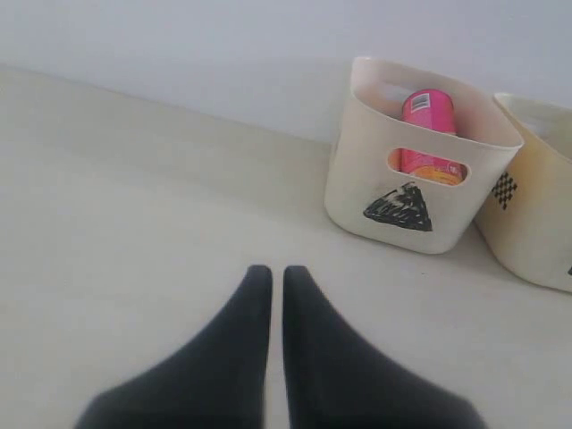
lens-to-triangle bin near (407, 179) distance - 0.435 meters.
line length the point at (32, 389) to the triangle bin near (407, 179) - 0.347 meters.
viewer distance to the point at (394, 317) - 0.393 meters.
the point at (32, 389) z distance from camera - 0.267 meters.
